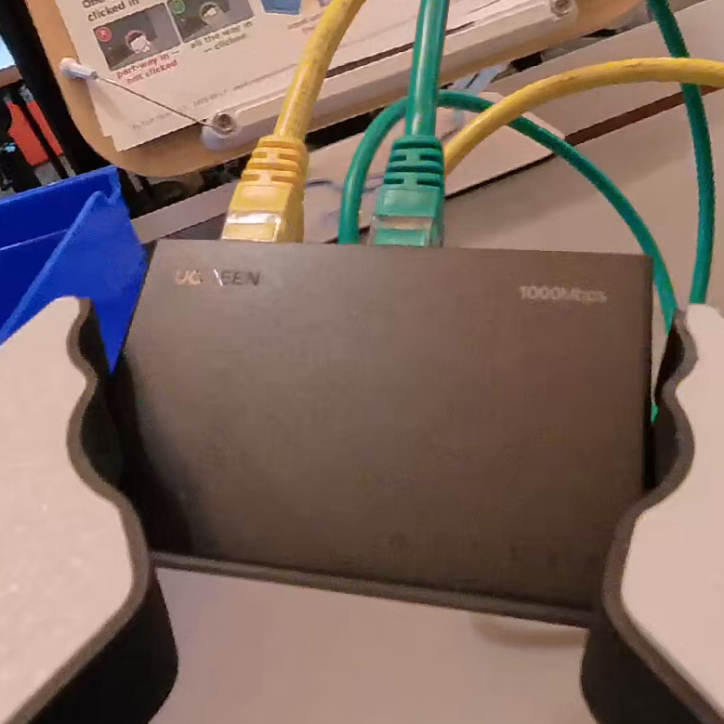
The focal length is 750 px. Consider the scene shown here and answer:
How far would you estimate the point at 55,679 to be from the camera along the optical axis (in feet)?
0.21

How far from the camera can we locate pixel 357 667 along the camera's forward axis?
24.3cm

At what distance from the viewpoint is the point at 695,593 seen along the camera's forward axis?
0.07 meters

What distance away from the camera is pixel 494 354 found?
11.0cm

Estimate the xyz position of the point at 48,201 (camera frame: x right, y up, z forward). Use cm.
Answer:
(-16.9, 8.8, 41.2)

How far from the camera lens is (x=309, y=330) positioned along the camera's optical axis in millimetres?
119

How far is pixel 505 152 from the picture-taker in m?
0.51

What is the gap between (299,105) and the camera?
149 millimetres

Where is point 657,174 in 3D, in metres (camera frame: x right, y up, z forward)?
(0.175, 0.111, 0.434)

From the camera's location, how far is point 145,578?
74 mm

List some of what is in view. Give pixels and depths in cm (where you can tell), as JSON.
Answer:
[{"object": "green cord", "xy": [440, 5]}, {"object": "black switch", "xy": [388, 410], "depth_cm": 11.1}]
